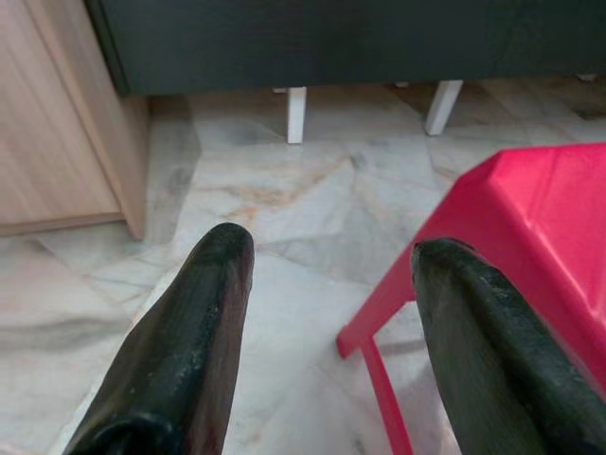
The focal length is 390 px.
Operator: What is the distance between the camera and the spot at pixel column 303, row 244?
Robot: 81.2 centimeters.
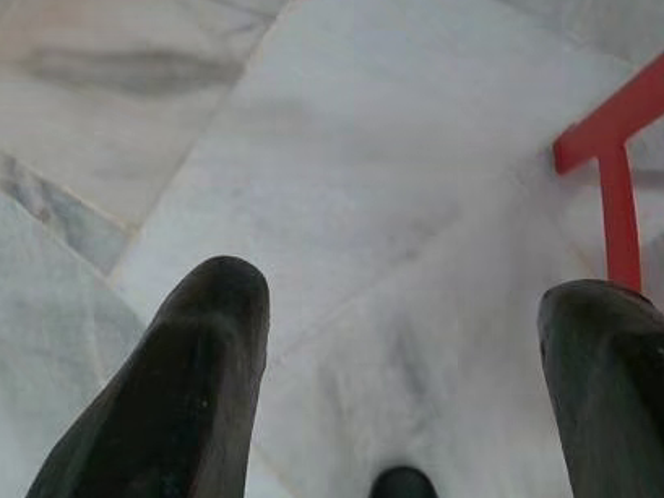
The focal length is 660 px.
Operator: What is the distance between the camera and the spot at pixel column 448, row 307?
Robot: 67.6 centimeters.
